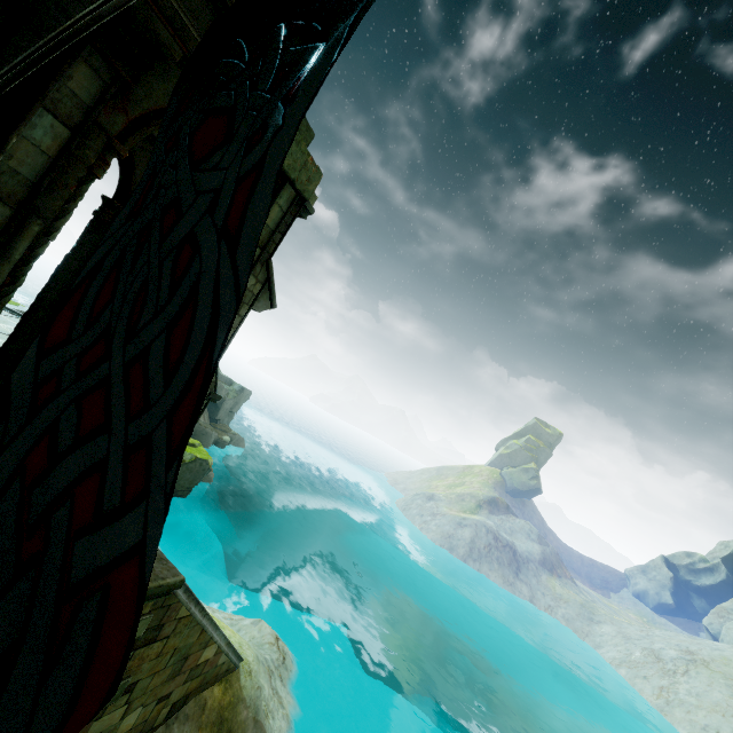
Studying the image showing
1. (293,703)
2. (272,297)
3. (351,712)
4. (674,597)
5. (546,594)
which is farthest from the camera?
(674,597)

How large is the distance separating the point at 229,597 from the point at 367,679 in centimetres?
638

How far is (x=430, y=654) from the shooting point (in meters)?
28.7

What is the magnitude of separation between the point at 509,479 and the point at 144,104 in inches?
2868

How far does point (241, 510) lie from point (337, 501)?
2053cm

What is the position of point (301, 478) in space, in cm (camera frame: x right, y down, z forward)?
(-1259, 2173, 7131)

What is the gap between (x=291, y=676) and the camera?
1216 centimetres

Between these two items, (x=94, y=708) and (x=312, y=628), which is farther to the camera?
(x=312, y=628)

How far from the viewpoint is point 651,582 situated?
5475 cm

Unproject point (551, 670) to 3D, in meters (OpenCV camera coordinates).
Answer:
(15.61, 25.66, 30.92)

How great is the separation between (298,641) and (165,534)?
8.18m

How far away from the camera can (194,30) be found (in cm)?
521

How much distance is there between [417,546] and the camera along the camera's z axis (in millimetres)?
41219

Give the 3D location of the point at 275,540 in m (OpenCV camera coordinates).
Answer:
(-9.81, 18.69, 39.47)

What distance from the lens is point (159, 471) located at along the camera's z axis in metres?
1.65

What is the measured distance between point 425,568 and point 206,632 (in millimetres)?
35715

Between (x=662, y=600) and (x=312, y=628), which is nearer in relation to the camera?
(x=312, y=628)

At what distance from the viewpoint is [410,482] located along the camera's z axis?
73.8 meters

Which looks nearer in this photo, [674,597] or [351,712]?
[351,712]

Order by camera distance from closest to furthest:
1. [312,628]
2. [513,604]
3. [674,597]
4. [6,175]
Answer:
[6,175]
[312,628]
[513,604]
[674,597]

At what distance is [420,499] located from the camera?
5125 centimetres

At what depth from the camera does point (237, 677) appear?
9289mm

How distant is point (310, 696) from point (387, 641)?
73.7 ft
